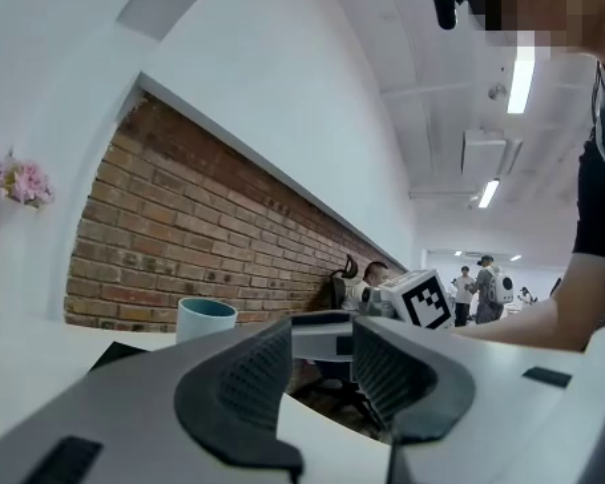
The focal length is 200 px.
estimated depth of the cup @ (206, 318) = 0.22 m
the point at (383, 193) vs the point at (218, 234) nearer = the point at (218, 234)
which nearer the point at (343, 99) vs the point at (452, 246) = the point at (343, 99)
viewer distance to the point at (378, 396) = 0.08 m
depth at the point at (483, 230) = 3.43 m
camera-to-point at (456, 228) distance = 3.80 m
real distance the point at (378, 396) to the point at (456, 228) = 5.09 m
